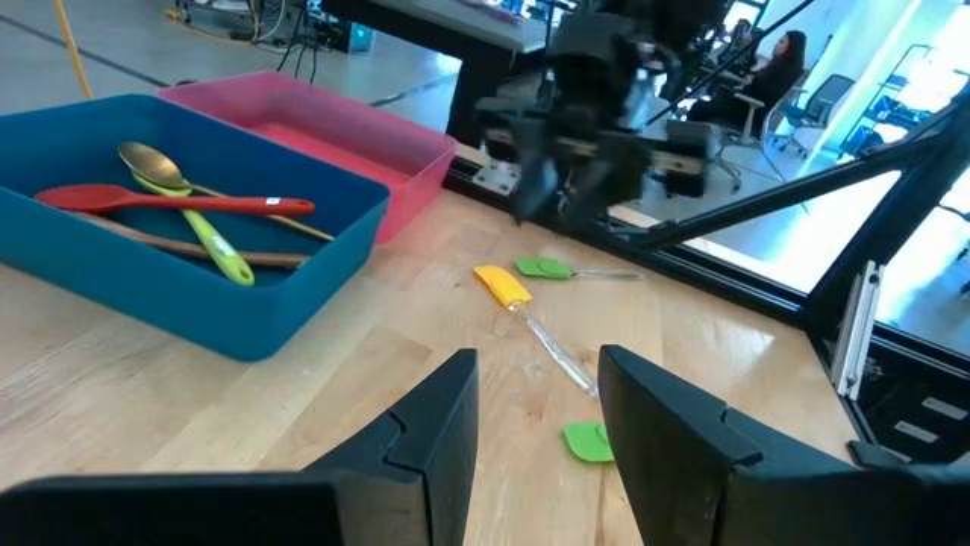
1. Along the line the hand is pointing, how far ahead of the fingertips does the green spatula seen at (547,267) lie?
38.9 cm
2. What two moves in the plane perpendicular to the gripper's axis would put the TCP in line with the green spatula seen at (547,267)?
4.9 cm right / 10.9 cm down
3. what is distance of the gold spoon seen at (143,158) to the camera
41.3 cm
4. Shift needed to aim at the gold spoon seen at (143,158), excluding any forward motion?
30.5 cm left / 1.0 cm up
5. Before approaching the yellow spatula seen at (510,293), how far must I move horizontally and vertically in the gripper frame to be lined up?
0.8 cm right / 11.1 cm down
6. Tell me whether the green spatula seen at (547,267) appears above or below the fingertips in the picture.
Above
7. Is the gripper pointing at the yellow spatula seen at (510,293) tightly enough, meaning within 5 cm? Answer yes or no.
No
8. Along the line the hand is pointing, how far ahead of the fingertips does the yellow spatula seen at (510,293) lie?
32.1 cm
